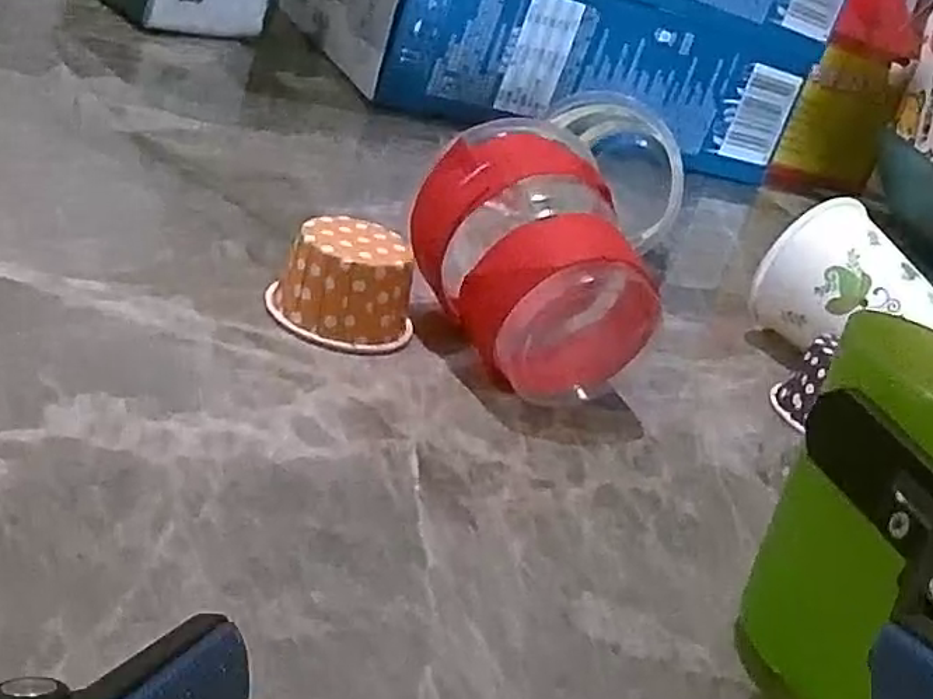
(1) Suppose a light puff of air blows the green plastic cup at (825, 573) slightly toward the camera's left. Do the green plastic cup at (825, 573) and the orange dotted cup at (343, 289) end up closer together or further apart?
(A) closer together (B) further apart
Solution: A
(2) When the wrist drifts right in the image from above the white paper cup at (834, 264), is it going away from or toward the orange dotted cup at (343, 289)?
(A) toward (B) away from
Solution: B
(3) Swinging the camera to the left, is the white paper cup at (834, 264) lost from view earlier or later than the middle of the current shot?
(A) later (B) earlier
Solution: B
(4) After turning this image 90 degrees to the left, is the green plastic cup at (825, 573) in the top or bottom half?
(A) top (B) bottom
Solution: A
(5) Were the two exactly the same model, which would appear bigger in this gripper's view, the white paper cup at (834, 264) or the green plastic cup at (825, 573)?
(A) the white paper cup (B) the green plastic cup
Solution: B
